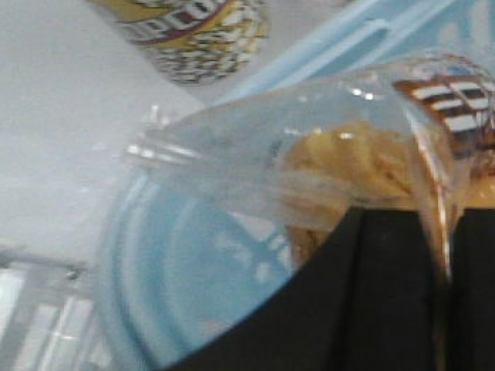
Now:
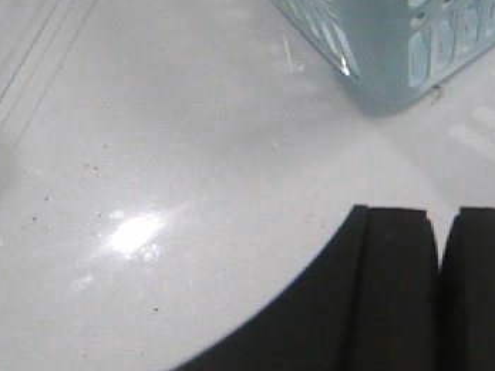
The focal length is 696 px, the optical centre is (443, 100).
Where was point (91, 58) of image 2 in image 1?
out of view
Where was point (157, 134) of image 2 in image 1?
out of view
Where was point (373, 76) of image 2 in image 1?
out of view
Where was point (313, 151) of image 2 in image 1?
out of view
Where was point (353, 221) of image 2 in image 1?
on the gripper
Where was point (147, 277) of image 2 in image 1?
out of view
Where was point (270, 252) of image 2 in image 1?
out of view
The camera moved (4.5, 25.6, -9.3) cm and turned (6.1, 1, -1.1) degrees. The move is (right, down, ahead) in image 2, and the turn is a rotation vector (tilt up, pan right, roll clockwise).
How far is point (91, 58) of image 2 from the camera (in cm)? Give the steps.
Match in image 1: out of view, so can't triangulate
Depth ≈ 45.2 cm
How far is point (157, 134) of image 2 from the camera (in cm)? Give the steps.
Match in image 1: out of view, so can't triangulate
Depth ≈ 42.0 cm
